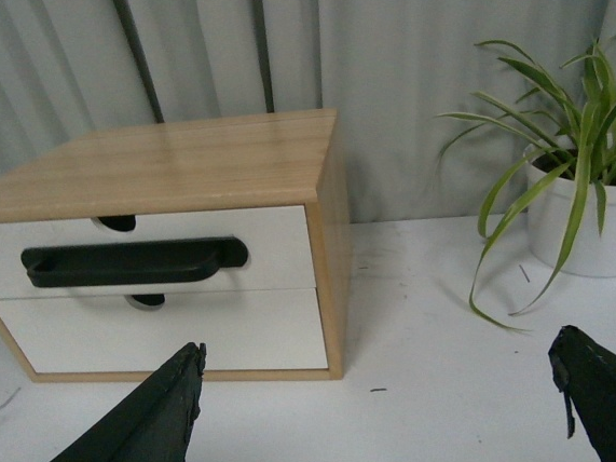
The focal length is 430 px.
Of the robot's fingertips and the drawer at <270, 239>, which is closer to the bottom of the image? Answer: The robot's fingertips.
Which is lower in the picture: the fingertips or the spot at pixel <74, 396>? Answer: The spot at pixel <74, 396>.
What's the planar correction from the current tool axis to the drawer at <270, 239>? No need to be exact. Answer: Left 5 cm, down 10 cm.
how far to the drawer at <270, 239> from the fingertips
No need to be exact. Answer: 25 cm.
